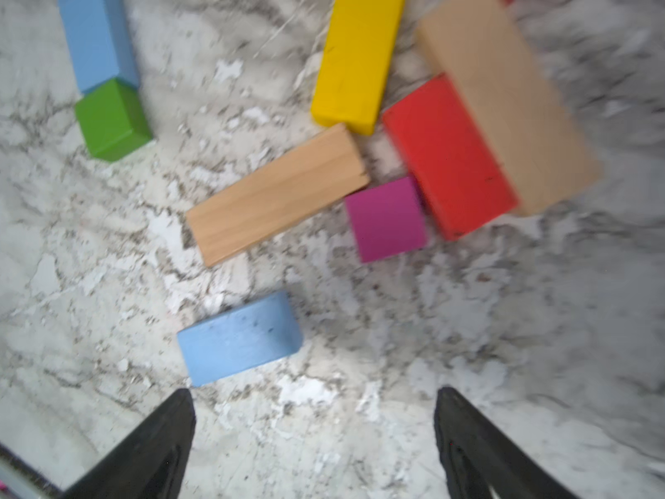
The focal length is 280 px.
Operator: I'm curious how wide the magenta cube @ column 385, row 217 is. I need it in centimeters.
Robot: 3.1cm
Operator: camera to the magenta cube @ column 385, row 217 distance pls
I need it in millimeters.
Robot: 124mm
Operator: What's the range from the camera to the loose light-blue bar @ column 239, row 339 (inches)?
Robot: 5.5in
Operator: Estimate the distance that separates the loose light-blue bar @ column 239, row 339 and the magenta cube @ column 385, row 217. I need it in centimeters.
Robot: 8.9cm
